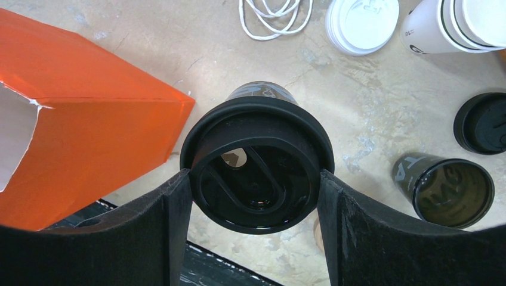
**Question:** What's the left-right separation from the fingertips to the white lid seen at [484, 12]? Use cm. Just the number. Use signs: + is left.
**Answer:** -19.8

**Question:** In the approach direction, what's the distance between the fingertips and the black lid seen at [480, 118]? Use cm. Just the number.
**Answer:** 16.7

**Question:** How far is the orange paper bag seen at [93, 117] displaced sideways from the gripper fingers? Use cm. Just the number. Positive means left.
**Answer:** 11.8

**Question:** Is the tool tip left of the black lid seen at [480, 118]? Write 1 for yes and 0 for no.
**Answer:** 1

